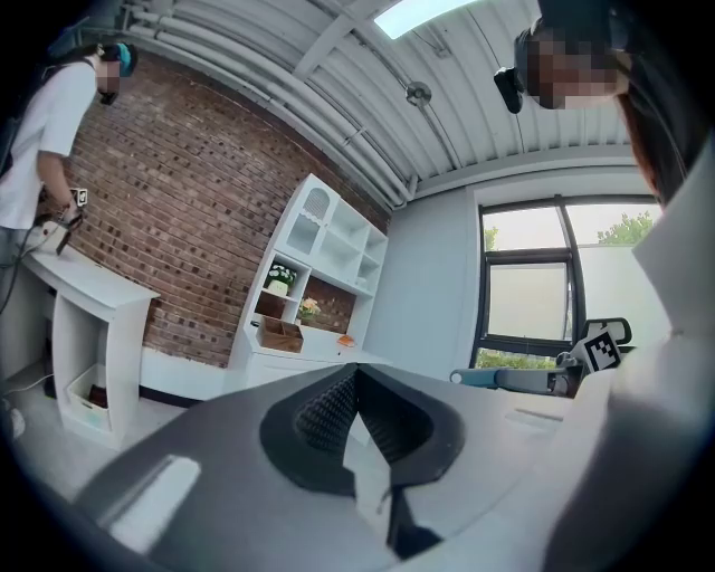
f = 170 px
[request] What depth does the camera see the surface at (268,209) at?
A) 2.3 meters
B) 1.2 meters
[reply] B
[request] How do the surface at (428,217) and the surface at (457,253) compare, which is closer to the camera?
A) the surface at (428,217)
B) the surface at (457,253)
[reply] B
[request] How far is the surface at (477,239) away from the surface at (330,332)?
A) 2.4 meters
B) 1.7 meters
C) 3.4 meters
[reply] B
[request] Tell me the distance between the surface at (293,269) and the surface at (268,209). No need to be exact.
[reply] 0.6 meters
[request] Can you estimate how far the surface at (428,217) is from the surface at (202,286)?
A) 4.6 meters
B) 2.3 meters
[reply] B
[request] ok so the surface at (293,269) and the surface at (330,332), which one is further away from the camera in this shot
A) the surface at (330,332)
B) the surface at (293,269)
[reply] A
[request] Which has the lower depth value, the surface at (477,239) or the surface at (202,286)?
A) the surface at (202,286)
B) the surface at (477,239)
[reply] A
